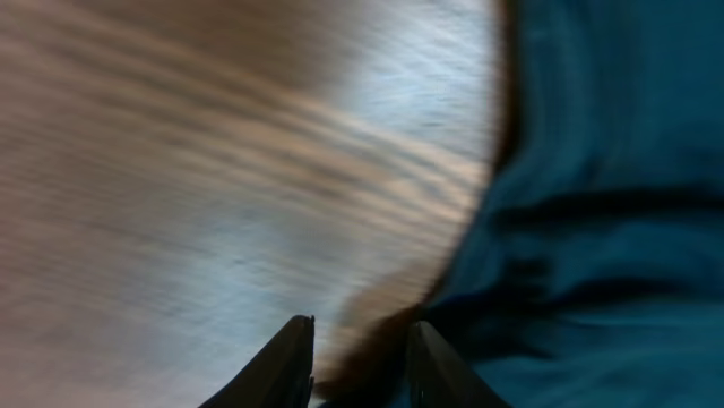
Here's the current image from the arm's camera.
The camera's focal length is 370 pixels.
axial distance tip to the dark garment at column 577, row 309: 0.048 meters
the dark garment sideways correction: right by 0.091 meters
